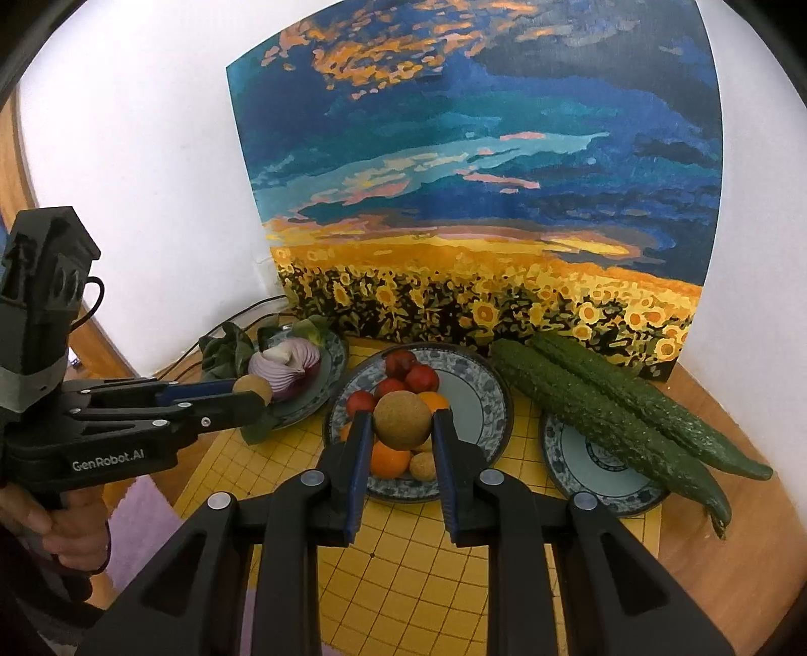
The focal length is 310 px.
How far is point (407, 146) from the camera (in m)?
0.231
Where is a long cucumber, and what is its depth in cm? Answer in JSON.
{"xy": [559, 390], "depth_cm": 22.1}
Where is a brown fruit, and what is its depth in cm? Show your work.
Location: (402, 418)
Edge pixels: (402, 390), (402, 450)
Apparent size = 450 - 390 = 60 px
Physical size ≈ 2.3 cm
Distance = focal length · physical size / apparent size = 310 · 2.3 / 60 = 11.9 cm
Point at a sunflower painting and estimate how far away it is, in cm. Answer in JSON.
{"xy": [463, 171], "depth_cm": 22.7}
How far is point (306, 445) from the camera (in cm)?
29.0
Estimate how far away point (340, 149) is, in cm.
25.4
